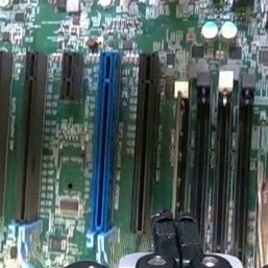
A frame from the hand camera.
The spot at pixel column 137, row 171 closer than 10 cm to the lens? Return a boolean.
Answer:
False
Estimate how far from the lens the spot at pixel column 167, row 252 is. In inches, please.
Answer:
4.9 in from the camera.
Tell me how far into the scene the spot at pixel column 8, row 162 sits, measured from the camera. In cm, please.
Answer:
Roughly 22.3 cm.
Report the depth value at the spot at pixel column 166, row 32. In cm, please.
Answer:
It's 21.0 cm away.
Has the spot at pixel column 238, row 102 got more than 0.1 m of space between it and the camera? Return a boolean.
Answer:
True
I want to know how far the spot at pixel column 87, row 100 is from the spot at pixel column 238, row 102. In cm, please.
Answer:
Straight line: 7.8 cm.
